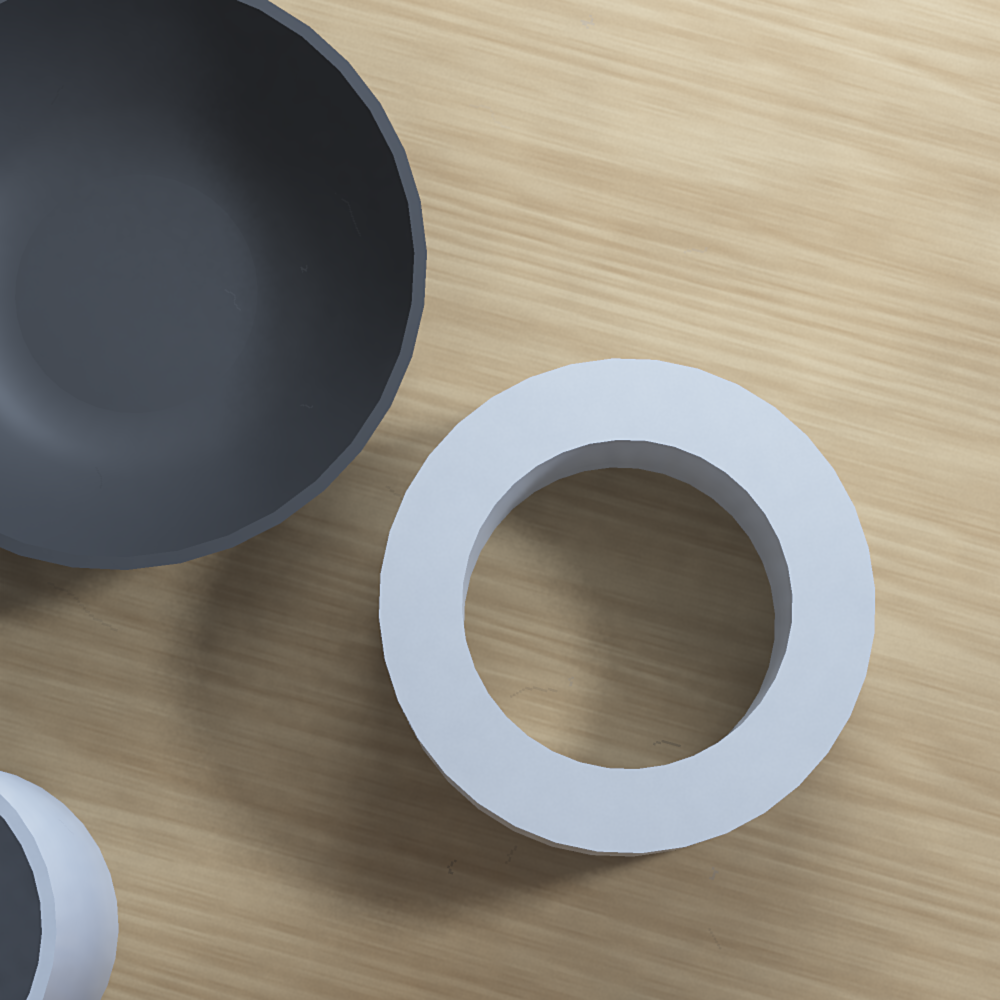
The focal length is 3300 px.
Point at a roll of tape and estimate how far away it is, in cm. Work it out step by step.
Pixel: (695, 451)
Opposite edges: (549, 371), (705, 839)
Apparent size = √((705 − 549)² + (839 − 371)²) = 493 px
True size ≈ 11.4 cm
Distance from the camera = focal length × true size / apparent size = 3300 × 11.4 / 493 = 76.3 cm
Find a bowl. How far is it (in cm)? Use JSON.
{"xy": [190, 275], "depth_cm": 81.2}
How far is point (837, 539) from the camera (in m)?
0.760
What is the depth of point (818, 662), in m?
0.757
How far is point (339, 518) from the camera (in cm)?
80.9
